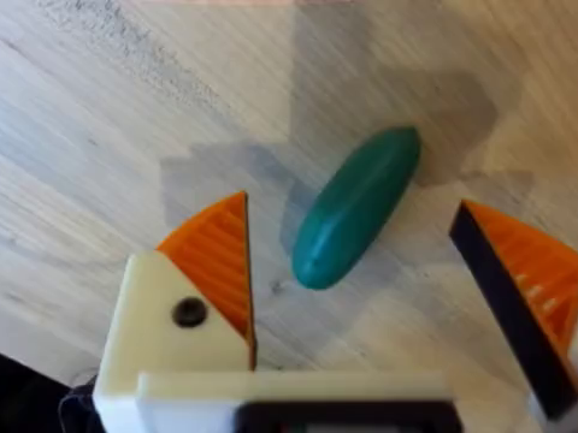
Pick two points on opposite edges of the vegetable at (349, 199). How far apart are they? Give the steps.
True size: about 3.2 cm
Edge pixels: (327, 183), (383, 225)
Size in pixels = sqrt((383 - 327)^2 + (225 - 183)^2) = 70 px
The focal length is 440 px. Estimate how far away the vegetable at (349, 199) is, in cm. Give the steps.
Distance = focal length * true size / size in pixels = 440 * 3.2 / 70 = 20.1 cm
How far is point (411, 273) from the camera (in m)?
0.237
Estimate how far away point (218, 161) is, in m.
0.216
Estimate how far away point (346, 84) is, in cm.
19.6
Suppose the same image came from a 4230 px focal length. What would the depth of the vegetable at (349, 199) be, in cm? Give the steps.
Distance = focal length * true size / size in pixels = 4230 * 3.2 / 70 = 193.4 cm
